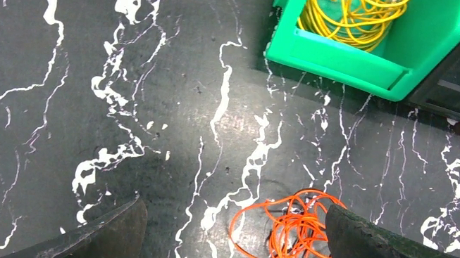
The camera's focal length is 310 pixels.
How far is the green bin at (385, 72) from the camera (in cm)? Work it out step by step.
Physical size ≈ 12.9 cm
Opposite edges: (267, 49), (451, 49)
Size in the image = 451 - 267 = 184 px
Depth = focal length × physical size / size in the image = 310 × 12.9 / 184 = 21.7 cm
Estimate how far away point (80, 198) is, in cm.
24.3
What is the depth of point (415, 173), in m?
0.291
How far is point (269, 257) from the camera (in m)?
0.273
